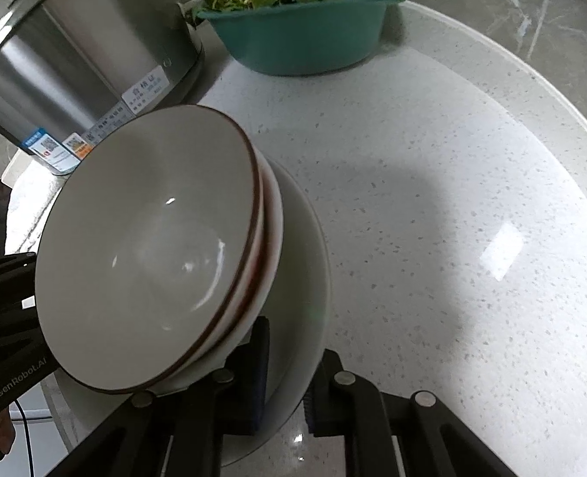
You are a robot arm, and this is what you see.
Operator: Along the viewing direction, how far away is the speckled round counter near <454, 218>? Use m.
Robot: 0.157
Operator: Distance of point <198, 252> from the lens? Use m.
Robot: 0.133
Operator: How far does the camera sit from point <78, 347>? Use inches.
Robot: 3.2
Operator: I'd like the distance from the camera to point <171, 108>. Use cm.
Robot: 9.7
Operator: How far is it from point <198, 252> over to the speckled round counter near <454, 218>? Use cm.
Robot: 16.2
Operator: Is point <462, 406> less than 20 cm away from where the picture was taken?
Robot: yes
